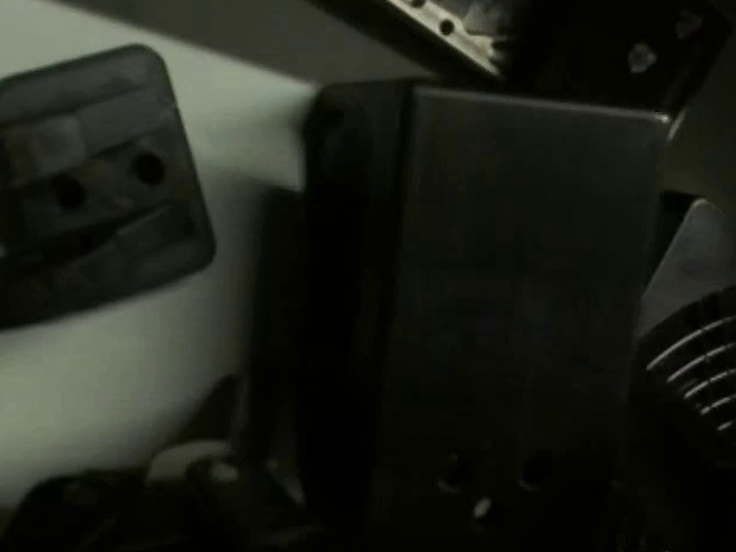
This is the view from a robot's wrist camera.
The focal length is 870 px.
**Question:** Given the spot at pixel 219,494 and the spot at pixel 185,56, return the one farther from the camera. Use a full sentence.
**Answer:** In this photo, of the spot at pixel 219,494 and the spot at pixel 185,56, the more distant one is the spot at pixel 185,56.

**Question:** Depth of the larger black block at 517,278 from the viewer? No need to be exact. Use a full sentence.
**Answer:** Relative to the camera, the larger black block at 517,278 sits at a depth of 13cm.

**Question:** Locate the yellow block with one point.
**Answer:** No yellow block in view, so I can't say.

